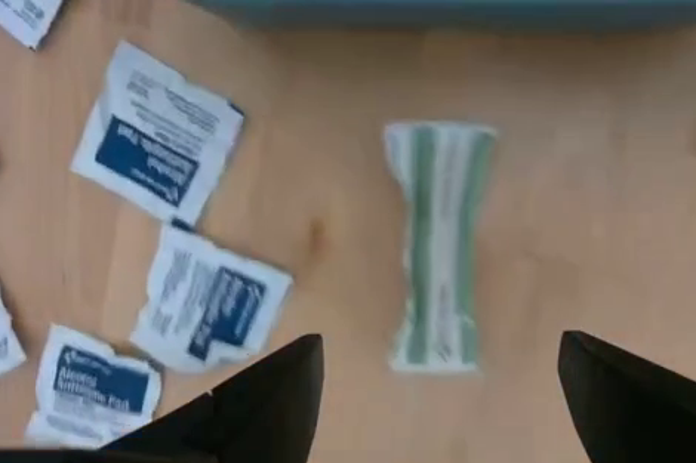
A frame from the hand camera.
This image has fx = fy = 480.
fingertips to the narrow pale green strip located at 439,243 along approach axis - 2.3 in
